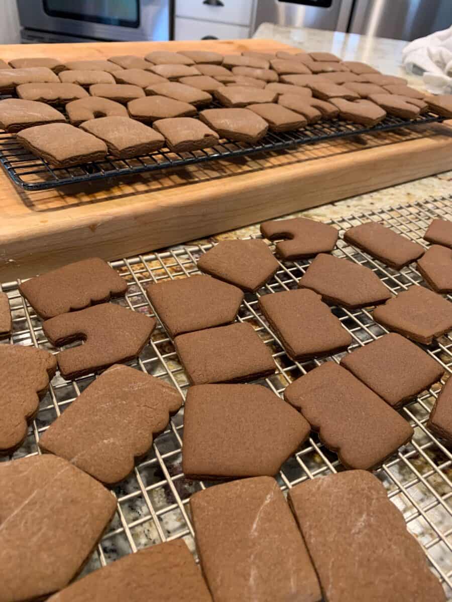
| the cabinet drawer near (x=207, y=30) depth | 11.9 feet |
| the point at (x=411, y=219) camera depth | 6.3 feet |
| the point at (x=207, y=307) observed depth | 5.2 feet |
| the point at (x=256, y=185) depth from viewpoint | 5.9 feet |
